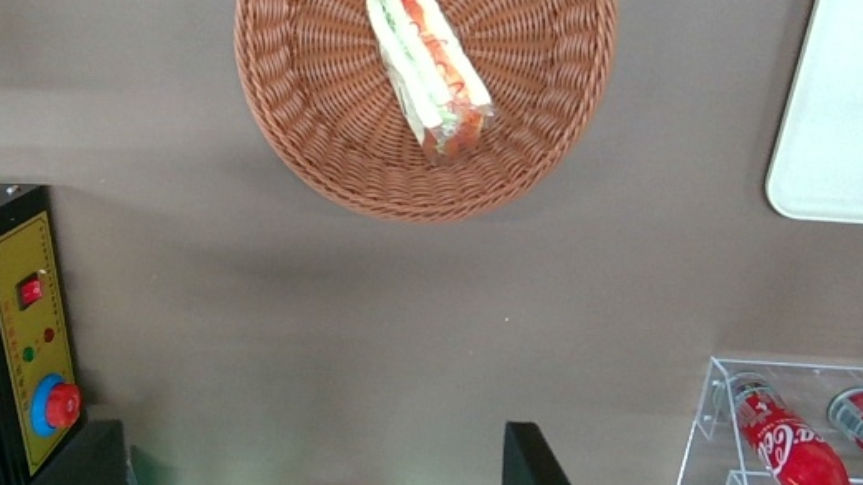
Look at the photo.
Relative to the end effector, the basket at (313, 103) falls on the left.
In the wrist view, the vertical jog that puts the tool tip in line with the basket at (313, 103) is 3.6 inches up.
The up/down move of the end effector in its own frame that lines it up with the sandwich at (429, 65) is 4.5 inches up.
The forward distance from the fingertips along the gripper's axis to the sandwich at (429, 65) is 12.3 inches.
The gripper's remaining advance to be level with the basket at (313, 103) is 16.4 inches.
